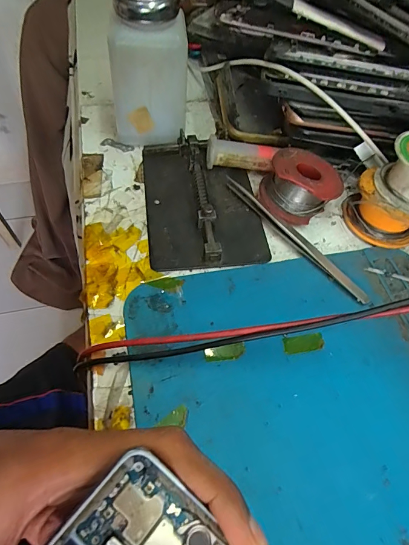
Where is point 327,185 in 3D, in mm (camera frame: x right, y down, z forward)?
(83, -59, 240)

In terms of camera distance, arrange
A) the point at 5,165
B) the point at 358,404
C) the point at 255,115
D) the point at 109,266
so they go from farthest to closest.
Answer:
the point at 5,165 > the point at 255,115 > the point at 109,266 > the point at 358,404

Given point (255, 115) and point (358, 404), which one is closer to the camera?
point (358, 404)

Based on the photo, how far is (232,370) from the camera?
19.3cm

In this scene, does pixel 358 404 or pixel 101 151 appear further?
pixel 101 151

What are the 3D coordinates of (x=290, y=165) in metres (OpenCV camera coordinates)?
(0.058, -0.073, 0.242)

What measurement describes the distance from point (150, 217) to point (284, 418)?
0.153 meters

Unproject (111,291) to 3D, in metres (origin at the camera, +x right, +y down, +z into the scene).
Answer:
(-0.057, 0.012, 0.215)

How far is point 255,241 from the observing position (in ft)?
0.792

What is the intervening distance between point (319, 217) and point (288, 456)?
0.163 meters

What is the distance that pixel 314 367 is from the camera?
197 millimetres

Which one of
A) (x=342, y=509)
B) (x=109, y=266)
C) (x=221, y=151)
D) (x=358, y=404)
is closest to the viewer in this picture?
(x=342, y=509)

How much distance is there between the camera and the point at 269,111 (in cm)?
29.5

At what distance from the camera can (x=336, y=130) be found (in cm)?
26.3

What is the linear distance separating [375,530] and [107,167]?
272 mm

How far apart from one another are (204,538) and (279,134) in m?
0.267

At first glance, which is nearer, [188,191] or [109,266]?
[109,266]

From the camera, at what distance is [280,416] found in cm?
18.2

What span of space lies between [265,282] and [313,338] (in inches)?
1.77

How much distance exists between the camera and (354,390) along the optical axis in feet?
0.629

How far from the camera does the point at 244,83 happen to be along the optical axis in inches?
12.11

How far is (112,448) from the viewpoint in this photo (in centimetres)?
12.2

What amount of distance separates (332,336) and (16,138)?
5.008 ft
